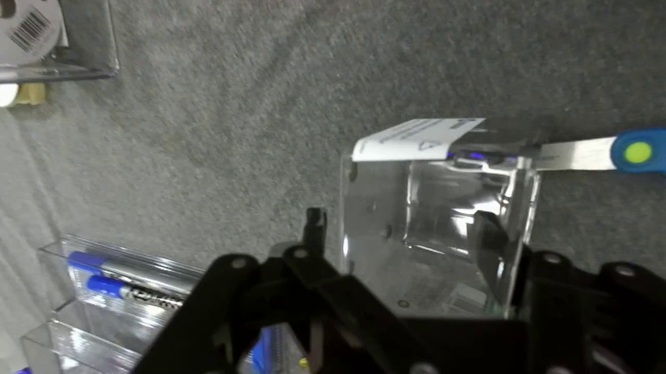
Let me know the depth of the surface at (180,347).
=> Approximately 8.2 cm.
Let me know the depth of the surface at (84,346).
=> Approximately 39.5 cm.
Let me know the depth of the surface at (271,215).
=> Approximately 29.1 cm.
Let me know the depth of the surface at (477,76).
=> Approximately 20.7 cm.
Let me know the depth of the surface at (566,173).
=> Approximately 20.2 cm.
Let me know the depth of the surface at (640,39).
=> Approximately 17.6 cm.
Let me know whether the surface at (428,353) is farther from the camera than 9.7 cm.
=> No.
